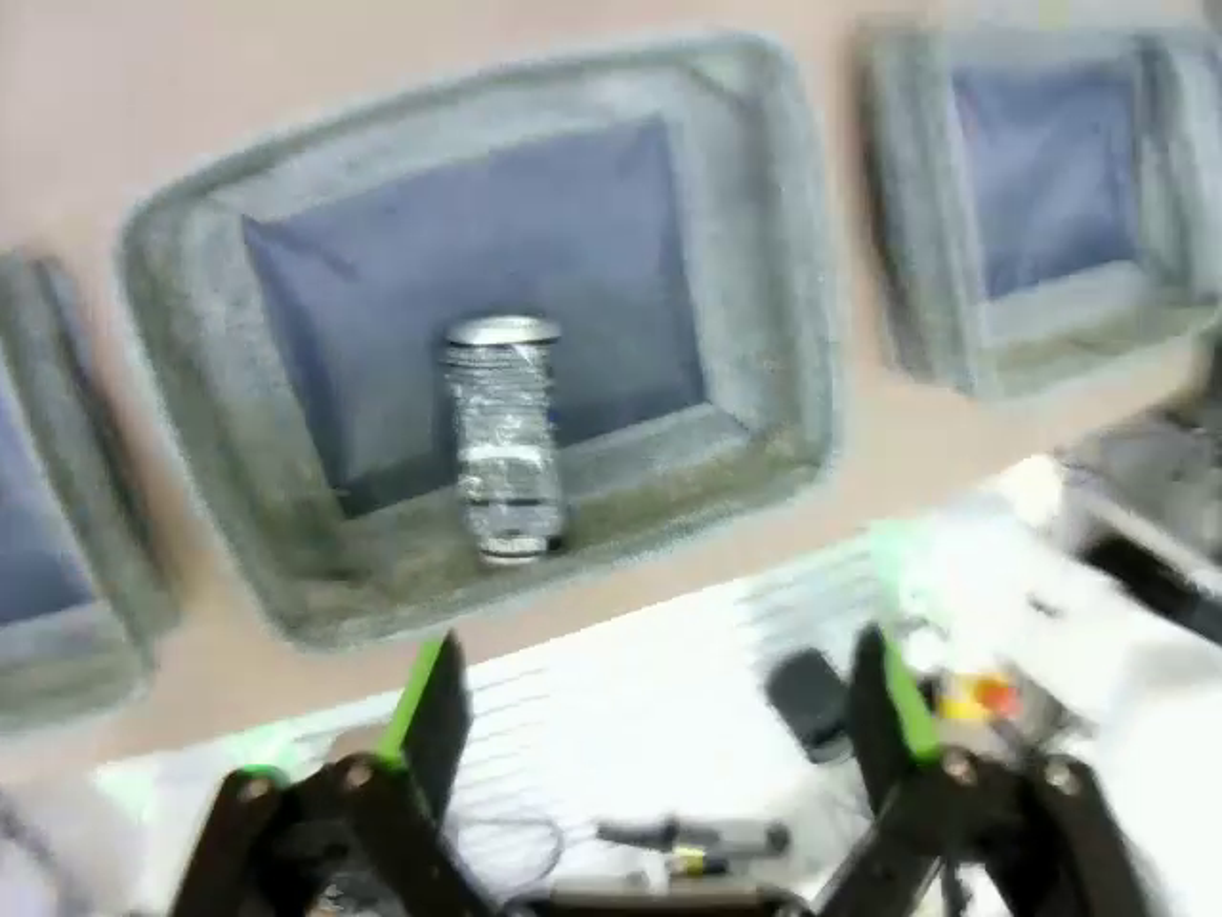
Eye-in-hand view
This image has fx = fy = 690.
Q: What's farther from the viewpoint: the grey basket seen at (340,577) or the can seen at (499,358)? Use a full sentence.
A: Checking the grey basket seen at (340,577) against the can seen at (499,358), the farther from the camera turns out to be the grey basket.
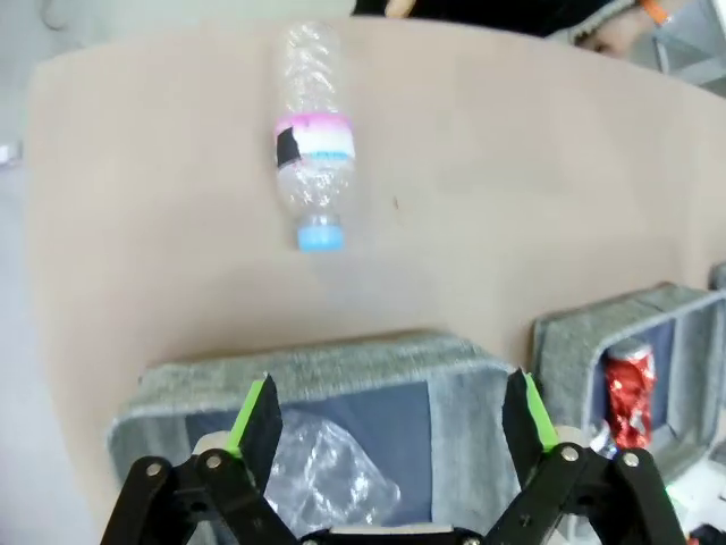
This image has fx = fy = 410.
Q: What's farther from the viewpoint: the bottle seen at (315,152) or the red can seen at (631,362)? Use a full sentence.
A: Checking the bottle seen at (315,152) against the red can seen at (631,362), the farther from the camera turns out to be the red can.
